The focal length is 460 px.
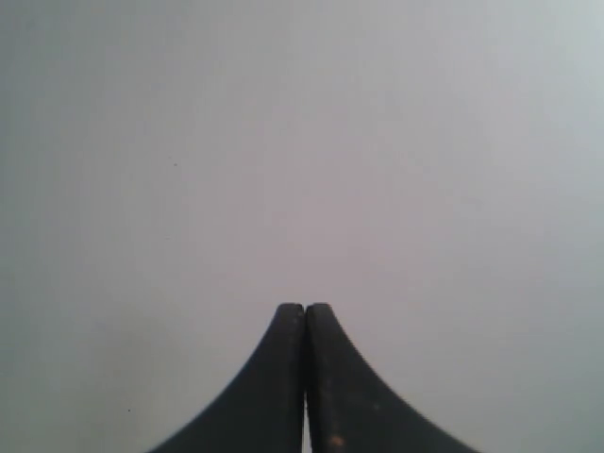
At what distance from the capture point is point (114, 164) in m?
0.686

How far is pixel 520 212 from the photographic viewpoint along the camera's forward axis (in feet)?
2.270

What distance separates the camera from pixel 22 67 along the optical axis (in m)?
0.691

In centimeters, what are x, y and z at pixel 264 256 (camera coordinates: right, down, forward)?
(-5.2, 7.1, 68.3)

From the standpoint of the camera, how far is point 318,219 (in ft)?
2.251

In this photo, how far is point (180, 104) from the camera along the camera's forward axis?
688mm

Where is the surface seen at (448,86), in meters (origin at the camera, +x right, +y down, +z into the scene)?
(0.219, -0.180, 0.691)

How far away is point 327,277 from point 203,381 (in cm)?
23.3

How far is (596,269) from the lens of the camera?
69.6cm

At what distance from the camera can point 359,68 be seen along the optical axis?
0.692m

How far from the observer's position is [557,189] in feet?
2.272

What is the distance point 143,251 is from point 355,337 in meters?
0.334

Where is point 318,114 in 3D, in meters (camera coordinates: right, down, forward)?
(0.027, -0.138, 0.688)

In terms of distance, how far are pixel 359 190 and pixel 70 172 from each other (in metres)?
0.424

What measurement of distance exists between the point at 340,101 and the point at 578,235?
40.4 centimetres

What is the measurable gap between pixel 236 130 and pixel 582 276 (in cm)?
55.6

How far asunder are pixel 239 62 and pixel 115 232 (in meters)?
0.308

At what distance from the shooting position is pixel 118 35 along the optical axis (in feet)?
2.273
